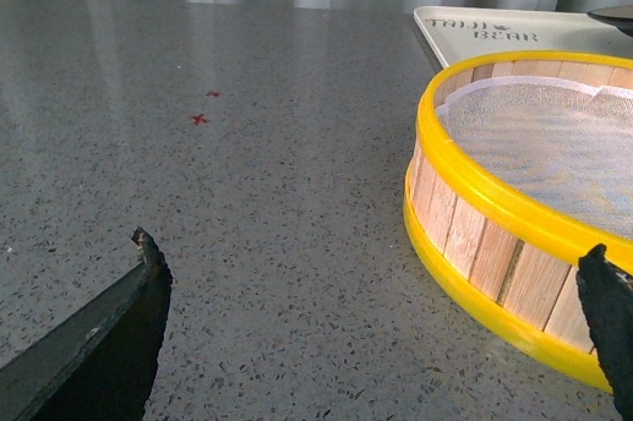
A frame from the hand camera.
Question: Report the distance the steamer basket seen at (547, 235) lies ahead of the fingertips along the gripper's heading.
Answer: ~2.4 inches.

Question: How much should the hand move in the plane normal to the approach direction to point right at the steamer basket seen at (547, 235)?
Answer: Right 2.7 inches, down 1.7 inches.

